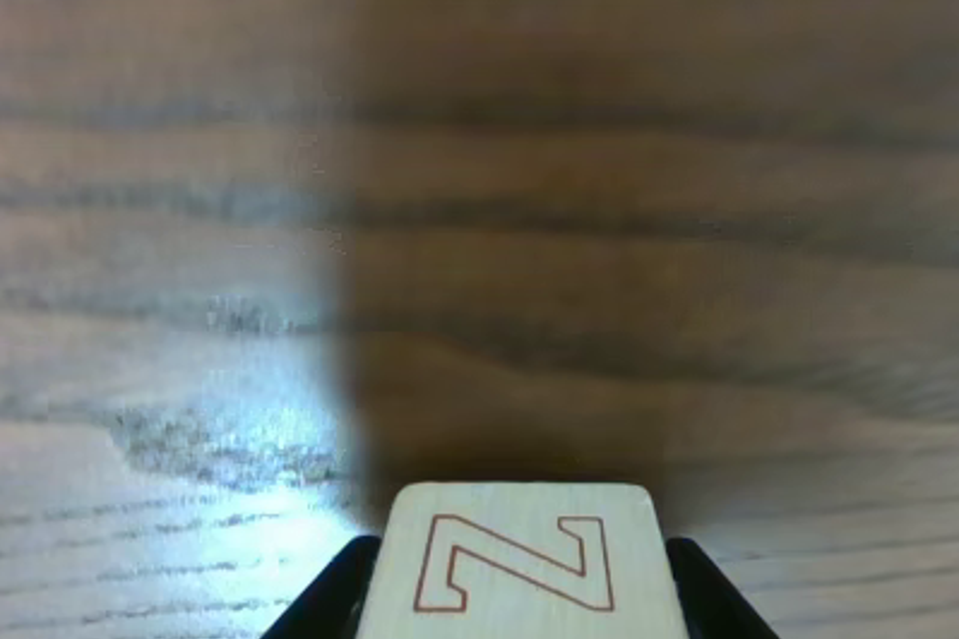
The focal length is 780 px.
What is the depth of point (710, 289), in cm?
9.4
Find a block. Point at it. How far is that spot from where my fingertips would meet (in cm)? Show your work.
Where the fingertips would meet: at (507, 580), depth ≈ 9.5 cm
Block: at (522, 625), depth ≈ 7.0 cm
Forward = object depth - fingertip depth = 7.0 - 9.5 = -2.5 cm
Right of the fingertips ≈ 0.2 cm
Down from the fingertips ≈ -0.5 cm
Distance = √(forward² + right² + down²) = √((-2.5)² + 0.2² + (-0.5)²) = 2.6 cm
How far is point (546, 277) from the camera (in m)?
0.09
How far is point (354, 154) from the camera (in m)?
0.09
